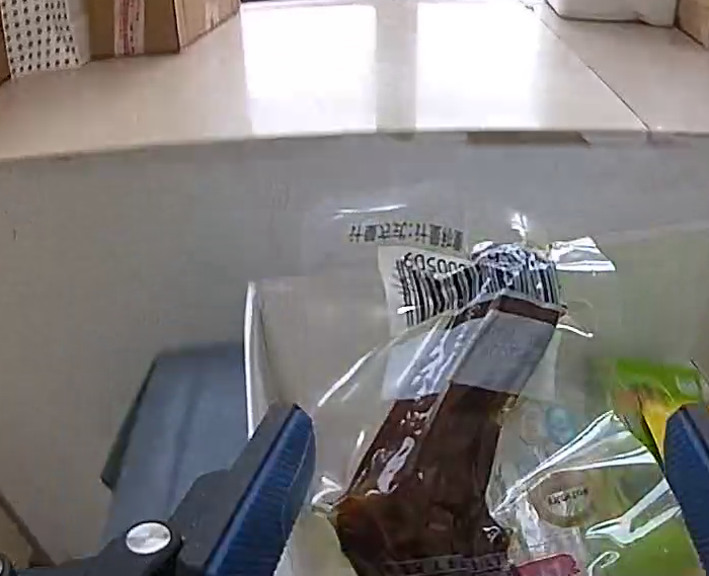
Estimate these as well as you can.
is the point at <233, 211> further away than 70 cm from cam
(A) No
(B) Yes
A
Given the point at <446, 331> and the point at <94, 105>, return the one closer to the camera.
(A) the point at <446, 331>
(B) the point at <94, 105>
A
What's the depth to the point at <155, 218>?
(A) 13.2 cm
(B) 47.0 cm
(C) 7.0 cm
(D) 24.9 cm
B
